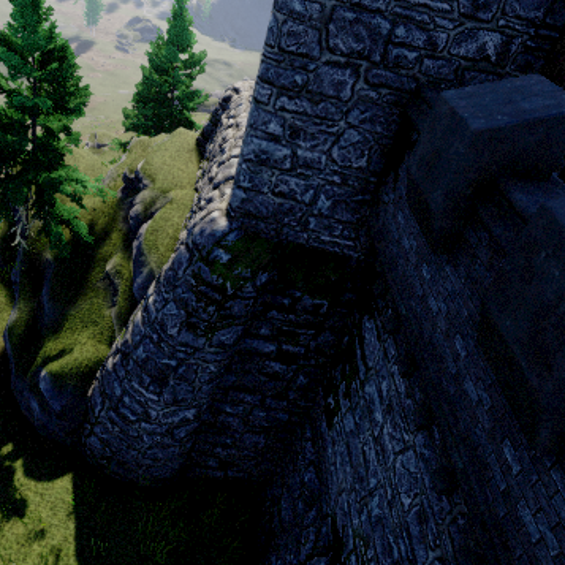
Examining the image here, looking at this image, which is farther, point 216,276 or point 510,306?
point 216,276

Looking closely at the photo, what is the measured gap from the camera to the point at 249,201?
35.3ft

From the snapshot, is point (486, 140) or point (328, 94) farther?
point (328, 94)

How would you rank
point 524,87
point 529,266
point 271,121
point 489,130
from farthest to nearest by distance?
point 271,121 → point 524,87 → point 489,130 → point 529,266

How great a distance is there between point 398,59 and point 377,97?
74cm

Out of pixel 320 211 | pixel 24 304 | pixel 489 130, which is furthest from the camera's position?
pixel 24 304

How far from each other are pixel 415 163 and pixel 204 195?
703cm

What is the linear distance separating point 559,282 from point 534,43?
629cm

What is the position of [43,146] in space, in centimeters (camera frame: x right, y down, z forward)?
(-739, -422, 1483)

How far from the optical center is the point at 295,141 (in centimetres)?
988

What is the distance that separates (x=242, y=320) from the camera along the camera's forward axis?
38.5 feet

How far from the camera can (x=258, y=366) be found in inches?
513

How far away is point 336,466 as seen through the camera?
11.7 m

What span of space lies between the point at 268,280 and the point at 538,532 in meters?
7.20

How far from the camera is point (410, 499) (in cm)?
837

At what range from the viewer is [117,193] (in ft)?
60.8

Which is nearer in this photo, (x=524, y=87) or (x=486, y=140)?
(x=486, y=140)

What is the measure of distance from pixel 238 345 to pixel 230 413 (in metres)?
2.33

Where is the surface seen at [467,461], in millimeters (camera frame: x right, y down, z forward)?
(2075, 1993, 6124)

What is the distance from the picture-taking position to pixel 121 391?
41.9ft

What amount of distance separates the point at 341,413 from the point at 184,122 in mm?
25991

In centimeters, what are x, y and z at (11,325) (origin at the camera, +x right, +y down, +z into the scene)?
(-872, 133, 1589)

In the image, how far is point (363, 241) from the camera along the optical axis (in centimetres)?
1131
